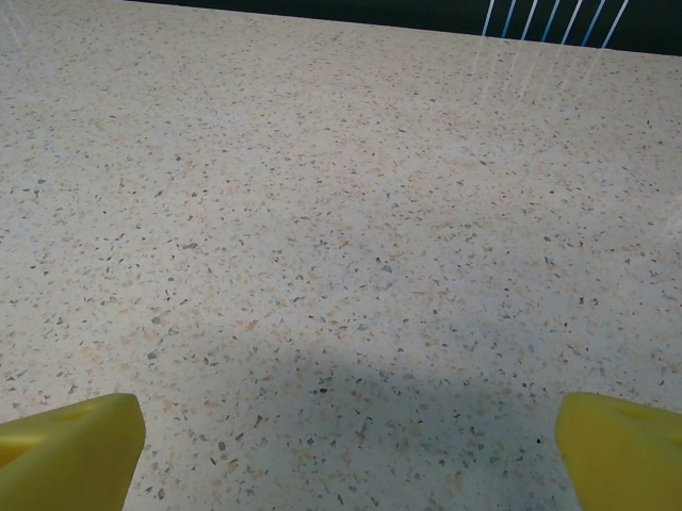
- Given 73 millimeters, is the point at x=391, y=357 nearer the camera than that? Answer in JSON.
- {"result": false}
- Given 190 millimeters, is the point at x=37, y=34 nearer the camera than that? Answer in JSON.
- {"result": false}
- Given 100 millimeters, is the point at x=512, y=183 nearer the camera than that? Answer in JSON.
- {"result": false}
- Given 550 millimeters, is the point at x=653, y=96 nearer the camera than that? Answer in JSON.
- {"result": true}
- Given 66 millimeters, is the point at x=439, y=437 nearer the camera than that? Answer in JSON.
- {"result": false}
